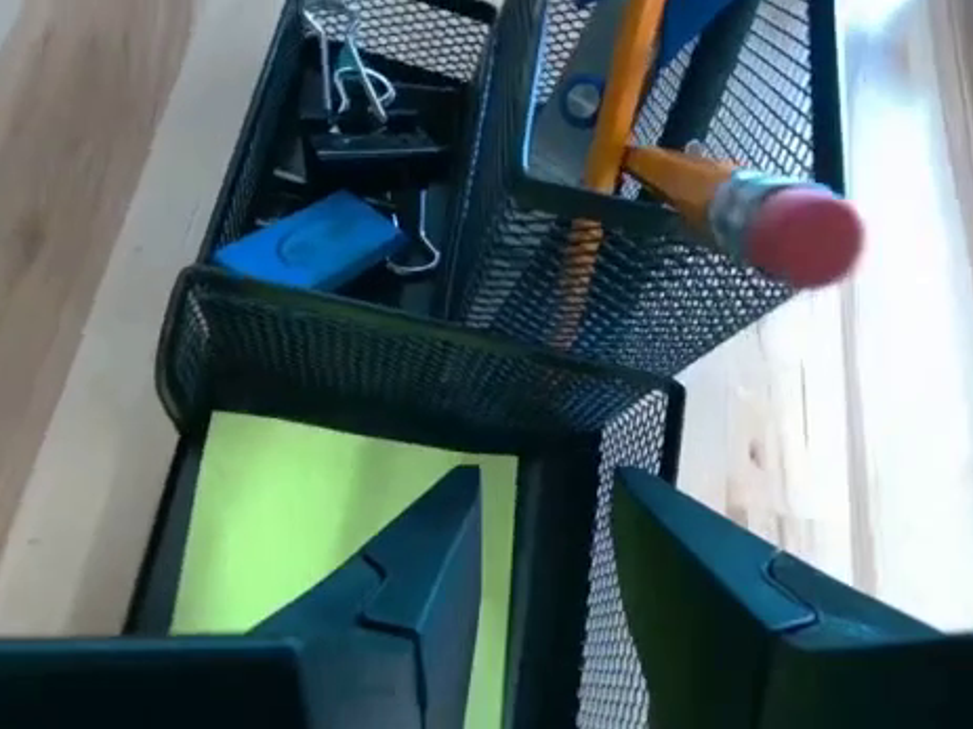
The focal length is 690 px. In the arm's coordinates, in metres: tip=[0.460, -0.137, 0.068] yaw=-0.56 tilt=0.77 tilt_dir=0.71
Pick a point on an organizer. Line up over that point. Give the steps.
Organizer: pixel (482, 408)
Spot straight below the gripper: (454, 545)
Error right in the picture ≈ 0.001 m
Error up in the picture ≈ 0.029 m
Picture right, in the arm's axes = (cos(yaw), sin(yaw)) = (cos(-0.56), sin(-0.56)) = (0.847, -0.531)
Picture up, in the arm's axes = (-sin(yaw), cos(yaw)) = (0.531, 0.847)
Move = error right * picture right + error up * picture up = 0.001 * (0.847, -0.531) + 0.029 * (0.531, 0.847) = (0.016, 0.024) m
Goal = tip + move = (0.460, -0.137) + (0.016, 0.024) = (0.476, -0.113) m
Distance to move = sqrt(0.016^2 + 0.024^2) = 0.029 m
Lined up before the move (within 0.02 m)? 0.029 >= 0.02, so no
